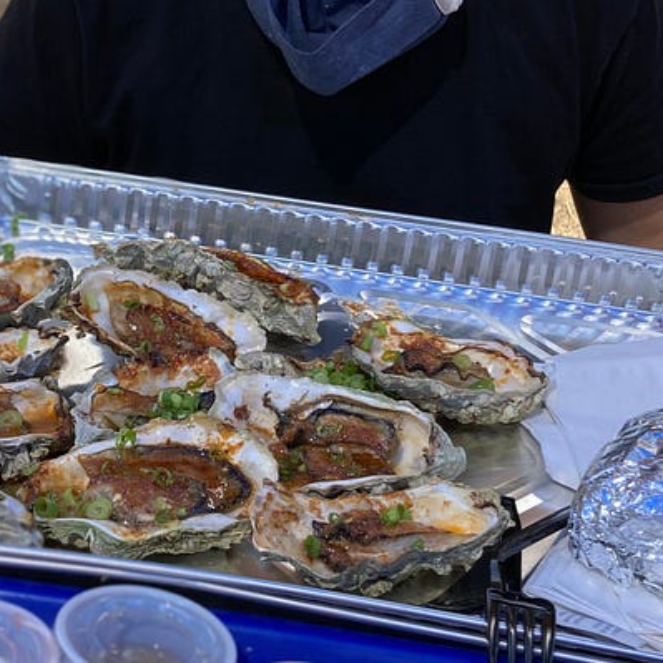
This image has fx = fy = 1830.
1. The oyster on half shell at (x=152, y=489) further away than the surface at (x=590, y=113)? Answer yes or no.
no
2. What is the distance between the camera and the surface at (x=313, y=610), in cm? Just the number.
71.6
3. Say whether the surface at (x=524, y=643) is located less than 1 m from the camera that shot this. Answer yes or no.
yes
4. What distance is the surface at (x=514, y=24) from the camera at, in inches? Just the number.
38.6
